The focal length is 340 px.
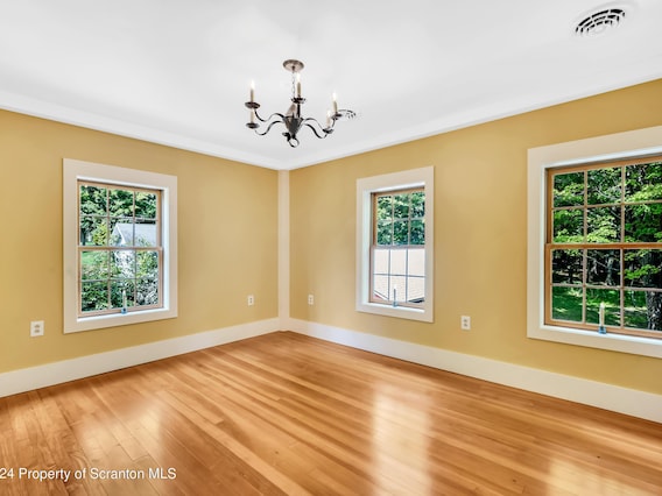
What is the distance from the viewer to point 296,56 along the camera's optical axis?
2.31 meters

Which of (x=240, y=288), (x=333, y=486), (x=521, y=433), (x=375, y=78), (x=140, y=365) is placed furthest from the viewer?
(x=240, y=288)

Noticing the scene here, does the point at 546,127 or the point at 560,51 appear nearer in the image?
the point at 560,51

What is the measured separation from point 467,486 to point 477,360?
1.58m

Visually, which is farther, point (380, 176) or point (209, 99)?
point (380, 176)

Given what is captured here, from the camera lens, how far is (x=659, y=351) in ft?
7.51

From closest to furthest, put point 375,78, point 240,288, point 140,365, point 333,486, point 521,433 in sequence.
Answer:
point 333,486, point 521,433, point 375,78, point 140,365, point 240,288

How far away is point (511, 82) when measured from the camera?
8.60 ft

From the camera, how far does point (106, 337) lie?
3.48m

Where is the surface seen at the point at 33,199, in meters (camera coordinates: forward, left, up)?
(3.08, 2.61, 0.42)

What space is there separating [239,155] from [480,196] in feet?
9.88

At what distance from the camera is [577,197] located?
8.96 feet

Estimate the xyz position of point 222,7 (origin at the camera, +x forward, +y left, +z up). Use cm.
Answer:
(187, 59, 131)

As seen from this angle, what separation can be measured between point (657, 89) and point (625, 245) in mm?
1134

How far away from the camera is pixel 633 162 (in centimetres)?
247

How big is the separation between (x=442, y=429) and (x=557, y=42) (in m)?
2.66

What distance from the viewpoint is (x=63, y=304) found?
10.6 ft

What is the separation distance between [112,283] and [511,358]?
4.01m

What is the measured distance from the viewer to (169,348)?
390cm

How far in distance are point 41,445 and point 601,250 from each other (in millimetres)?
4234

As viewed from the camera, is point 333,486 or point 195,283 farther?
point 195,283

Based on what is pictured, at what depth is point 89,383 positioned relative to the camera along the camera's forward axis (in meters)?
3.16

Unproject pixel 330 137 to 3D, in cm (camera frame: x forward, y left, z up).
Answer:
(402, 0, 131)
